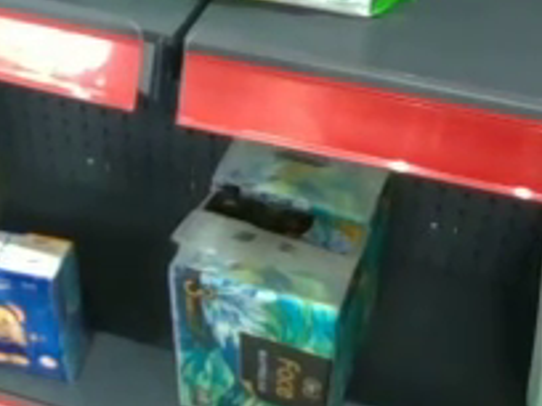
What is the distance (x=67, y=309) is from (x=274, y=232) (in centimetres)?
19.1

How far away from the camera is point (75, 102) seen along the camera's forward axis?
0.847 metres

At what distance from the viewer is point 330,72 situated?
0.449 metres

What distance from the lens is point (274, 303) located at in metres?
0.612

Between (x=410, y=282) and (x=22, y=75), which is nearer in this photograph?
(x=22, y=75)

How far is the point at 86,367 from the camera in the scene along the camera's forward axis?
0.751 meters

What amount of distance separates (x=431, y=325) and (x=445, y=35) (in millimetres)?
397

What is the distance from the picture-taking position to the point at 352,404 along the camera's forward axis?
757 mm

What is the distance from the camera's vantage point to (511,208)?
0.812 meters

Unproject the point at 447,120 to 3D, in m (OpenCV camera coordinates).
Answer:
(0.089, -0.041, 0.440)

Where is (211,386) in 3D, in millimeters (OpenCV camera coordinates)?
(-48, 148, 695)

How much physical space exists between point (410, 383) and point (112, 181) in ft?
1.173

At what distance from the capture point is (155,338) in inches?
30.98

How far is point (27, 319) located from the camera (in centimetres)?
68.9

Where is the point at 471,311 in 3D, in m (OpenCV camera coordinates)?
(0.191, 0.105, 0.829)

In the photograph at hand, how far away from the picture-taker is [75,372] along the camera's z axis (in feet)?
2.426

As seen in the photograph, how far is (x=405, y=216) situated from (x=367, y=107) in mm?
412

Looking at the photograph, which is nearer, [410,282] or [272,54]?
[272,54]

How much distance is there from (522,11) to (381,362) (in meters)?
0.381

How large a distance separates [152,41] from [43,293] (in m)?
0.281
